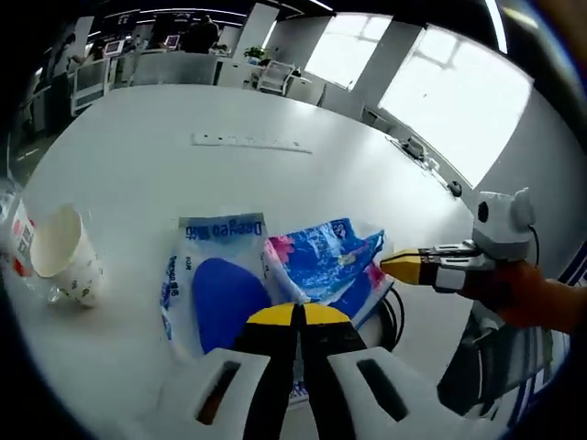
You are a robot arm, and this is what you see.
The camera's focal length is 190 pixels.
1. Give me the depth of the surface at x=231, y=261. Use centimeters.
About 18.8 cm
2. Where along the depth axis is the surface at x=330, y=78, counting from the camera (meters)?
About 3.035 m
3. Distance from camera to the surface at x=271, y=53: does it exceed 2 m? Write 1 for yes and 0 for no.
1
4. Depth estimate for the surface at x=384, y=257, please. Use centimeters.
About 20.7 cm
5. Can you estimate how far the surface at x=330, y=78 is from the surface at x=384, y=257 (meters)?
About 4.002 m
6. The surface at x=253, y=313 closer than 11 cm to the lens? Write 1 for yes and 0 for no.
0
